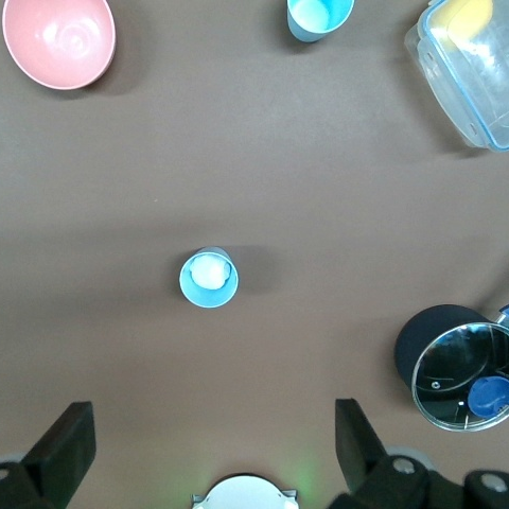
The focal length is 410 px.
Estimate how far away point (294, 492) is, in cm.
71.4
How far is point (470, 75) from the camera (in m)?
0.497
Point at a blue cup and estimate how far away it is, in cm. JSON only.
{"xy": [312, 18], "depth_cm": 53.4}
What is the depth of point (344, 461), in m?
0.136
